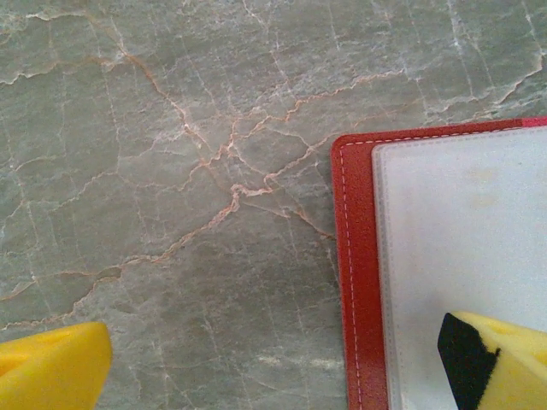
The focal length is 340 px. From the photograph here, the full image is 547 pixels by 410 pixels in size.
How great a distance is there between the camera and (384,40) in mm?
110

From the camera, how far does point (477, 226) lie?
0.10 m

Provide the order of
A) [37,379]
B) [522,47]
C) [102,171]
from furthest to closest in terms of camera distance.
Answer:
[102,171] > [522,47] > [37,379]

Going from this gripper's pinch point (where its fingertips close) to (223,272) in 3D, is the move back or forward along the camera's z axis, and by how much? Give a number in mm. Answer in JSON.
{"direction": "forward", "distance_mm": 29}

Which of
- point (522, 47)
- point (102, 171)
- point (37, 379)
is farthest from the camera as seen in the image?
point (102, 171)

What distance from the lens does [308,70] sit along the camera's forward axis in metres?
0.11

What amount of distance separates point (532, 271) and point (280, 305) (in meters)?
0.08

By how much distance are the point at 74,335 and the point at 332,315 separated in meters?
0.08

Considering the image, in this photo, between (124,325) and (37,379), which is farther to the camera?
(124,325)

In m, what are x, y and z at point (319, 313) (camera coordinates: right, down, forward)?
(0.018, 0.038, 0.119)

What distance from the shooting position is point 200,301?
0.12 metres

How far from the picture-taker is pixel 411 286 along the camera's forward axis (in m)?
0.11

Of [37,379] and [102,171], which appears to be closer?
[37,379]

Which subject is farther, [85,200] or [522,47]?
[85,200]

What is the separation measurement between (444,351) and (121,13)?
15.3 centimetres

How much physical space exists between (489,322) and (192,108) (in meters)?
0.11

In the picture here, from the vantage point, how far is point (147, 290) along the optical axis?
4.98 inches

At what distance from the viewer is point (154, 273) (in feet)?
0.41

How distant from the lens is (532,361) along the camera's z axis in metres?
0.06

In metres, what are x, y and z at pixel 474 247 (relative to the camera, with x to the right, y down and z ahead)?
(0.064, 0.013, 0.104)

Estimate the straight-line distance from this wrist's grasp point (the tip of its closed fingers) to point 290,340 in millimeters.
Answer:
31

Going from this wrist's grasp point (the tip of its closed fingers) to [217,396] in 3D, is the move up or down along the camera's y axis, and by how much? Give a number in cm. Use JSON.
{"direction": "down", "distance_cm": 3.7}

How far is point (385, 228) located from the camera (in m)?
0.11

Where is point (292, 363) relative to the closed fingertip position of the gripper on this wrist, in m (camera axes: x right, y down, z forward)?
(0.007, 0.022, 0.027)

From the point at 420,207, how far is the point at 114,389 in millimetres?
133

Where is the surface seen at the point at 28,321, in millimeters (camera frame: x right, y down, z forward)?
(-97, 47, 134)

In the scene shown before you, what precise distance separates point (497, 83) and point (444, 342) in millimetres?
82
